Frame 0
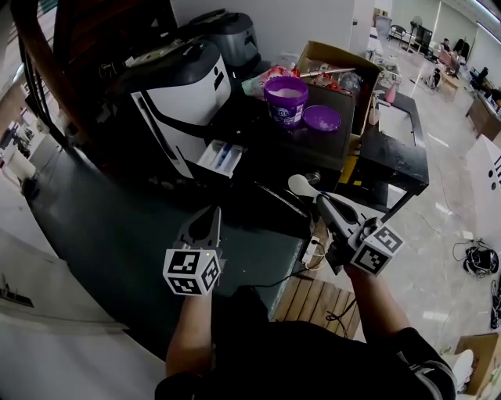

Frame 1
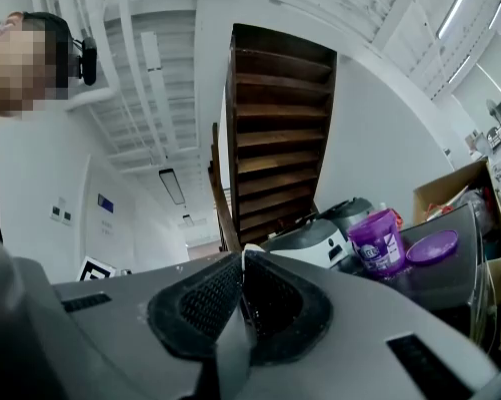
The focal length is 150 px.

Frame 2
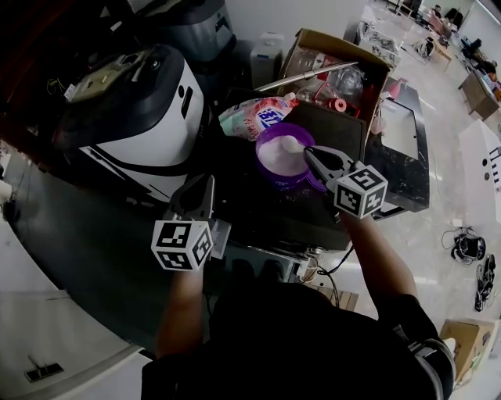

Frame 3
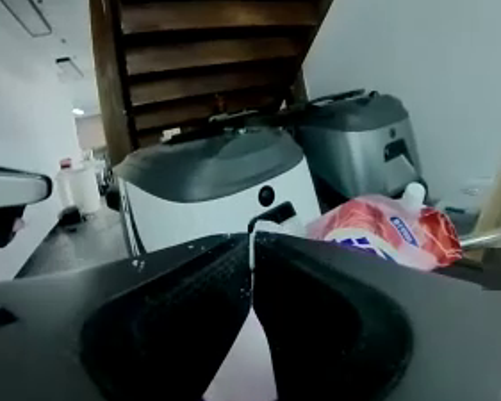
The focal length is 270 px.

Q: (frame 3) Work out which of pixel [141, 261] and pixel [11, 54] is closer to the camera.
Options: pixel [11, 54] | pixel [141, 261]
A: pixel [141, 261]
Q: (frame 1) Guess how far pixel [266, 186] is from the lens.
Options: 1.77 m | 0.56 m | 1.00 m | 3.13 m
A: 1.77 m
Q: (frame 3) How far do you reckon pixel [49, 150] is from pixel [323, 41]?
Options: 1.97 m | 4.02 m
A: 4.02 m
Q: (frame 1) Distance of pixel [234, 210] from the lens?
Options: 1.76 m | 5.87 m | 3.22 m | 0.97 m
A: 1.76 m
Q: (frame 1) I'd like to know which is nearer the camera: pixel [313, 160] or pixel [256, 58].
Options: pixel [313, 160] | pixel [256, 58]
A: pixel [256, 58]
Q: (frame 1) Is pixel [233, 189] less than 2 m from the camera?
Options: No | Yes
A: Yes
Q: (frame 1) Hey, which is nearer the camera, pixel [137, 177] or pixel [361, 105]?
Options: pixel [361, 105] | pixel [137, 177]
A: pixel [361, 105]
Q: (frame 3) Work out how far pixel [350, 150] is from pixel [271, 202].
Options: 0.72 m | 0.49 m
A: 0.49 m
